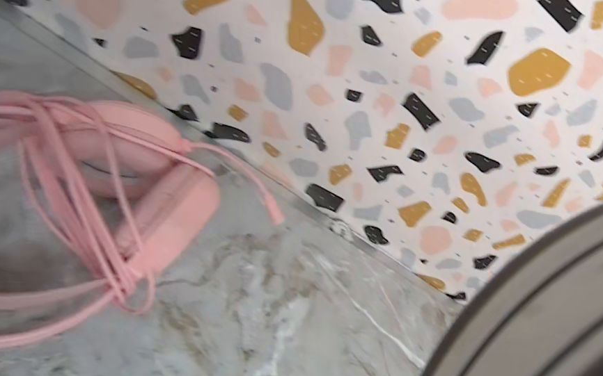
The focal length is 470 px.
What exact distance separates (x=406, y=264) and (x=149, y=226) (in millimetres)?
439

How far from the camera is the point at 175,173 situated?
432 mm

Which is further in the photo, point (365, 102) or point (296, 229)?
point (296, 229)

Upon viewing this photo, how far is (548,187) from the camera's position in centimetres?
56.8

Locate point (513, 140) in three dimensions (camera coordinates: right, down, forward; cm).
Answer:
(26.1, -5.3, 53.1)

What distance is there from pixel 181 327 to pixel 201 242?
8.6 centimetres

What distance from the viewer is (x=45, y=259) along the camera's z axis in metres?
0.448

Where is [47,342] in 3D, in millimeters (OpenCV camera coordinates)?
(-184, 109, 420)

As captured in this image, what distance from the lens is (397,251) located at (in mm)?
717

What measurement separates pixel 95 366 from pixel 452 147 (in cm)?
41.0

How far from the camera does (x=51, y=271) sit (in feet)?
1.463

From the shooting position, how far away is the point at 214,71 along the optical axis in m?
0.561

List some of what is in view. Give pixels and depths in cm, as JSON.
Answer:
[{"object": "pink headphones", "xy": [115, 159], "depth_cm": 41.6}]

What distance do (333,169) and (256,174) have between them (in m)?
0.096

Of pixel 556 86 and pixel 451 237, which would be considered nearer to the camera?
pixel 556 86

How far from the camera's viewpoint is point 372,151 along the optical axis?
59.2cm

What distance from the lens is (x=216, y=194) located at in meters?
0.454

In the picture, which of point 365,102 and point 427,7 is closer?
point 427,7
